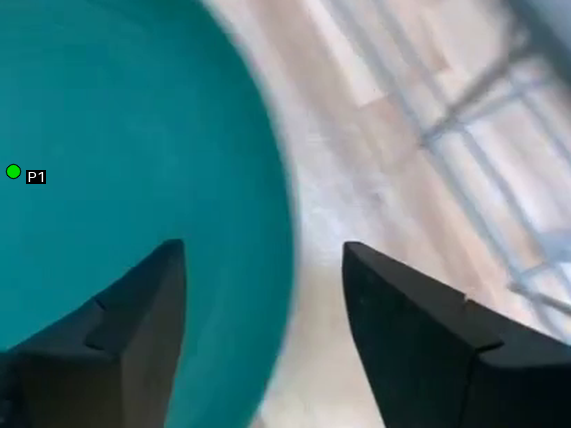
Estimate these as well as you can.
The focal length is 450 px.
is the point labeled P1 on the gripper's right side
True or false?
false
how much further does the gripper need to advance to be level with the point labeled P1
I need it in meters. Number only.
0.093
